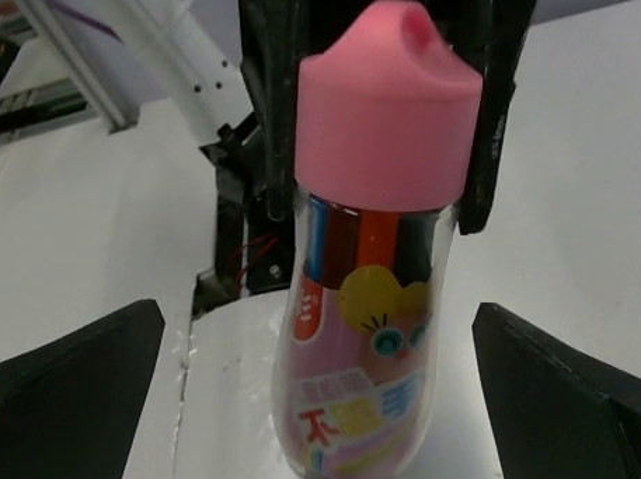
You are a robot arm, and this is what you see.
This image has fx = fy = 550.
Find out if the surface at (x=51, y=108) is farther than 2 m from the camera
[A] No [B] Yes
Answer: [A] No
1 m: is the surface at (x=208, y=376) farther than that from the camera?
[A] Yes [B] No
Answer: [B] No
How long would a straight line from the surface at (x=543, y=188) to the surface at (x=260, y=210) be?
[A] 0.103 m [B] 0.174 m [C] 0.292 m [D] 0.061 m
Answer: [C] 0.292 m
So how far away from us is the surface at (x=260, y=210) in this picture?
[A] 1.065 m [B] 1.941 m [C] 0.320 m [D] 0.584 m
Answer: [D] 0.584 m
